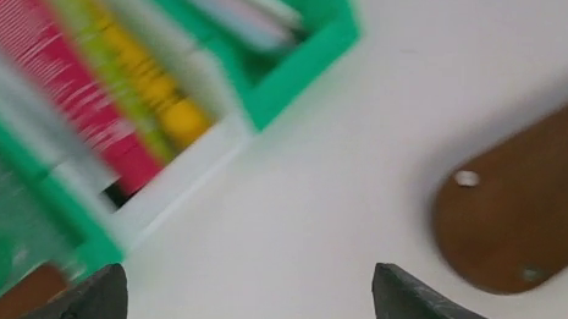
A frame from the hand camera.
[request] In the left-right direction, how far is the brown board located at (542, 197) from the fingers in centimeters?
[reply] right: 20.9 centimetres
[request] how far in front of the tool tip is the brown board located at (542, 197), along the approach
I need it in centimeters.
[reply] approx. 16.6 centimetres
